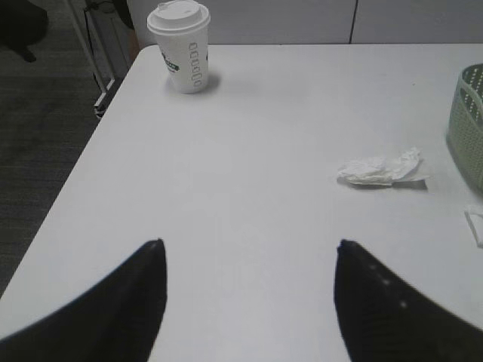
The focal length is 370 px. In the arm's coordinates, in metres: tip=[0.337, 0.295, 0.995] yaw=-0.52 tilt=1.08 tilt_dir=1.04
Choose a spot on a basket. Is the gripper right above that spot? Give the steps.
Basket: pixel (465, 131)
Where the gripper would land: below the image
Gap right in the image ≈ 0.251 m
Gap up in the image ≈ 0.264 m
Image right, in the arm's axes = (cos(yaw), sin(yaw)) = (cos(-0.52), sin(-0.52)) = (0.868, -0.497)
Image up, in the arm's axes = (-sin(yaw), cos(yaw)) = (0.497, 0.868)
Move = gap right × image right + gap up × image up = 0.251 × (0.868, -0.497) + 0.264 × (0.497, 0.868) = (0.349, 0.104) m
New position = tip + move = (0.337, 0.295) + (0.349, 0.104) = (0.686, 0.399) m
Length of the move = √(0.349² + 0.104²) = 0.364 m
Lined up (within 0.02 m)? 0.364 ≥ 0.02, so no
